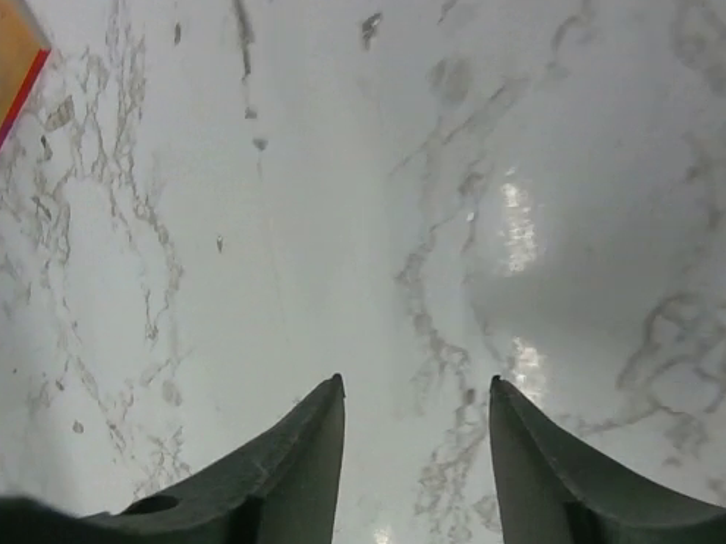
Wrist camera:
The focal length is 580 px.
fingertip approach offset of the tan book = 17.6 centimeters
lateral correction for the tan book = left
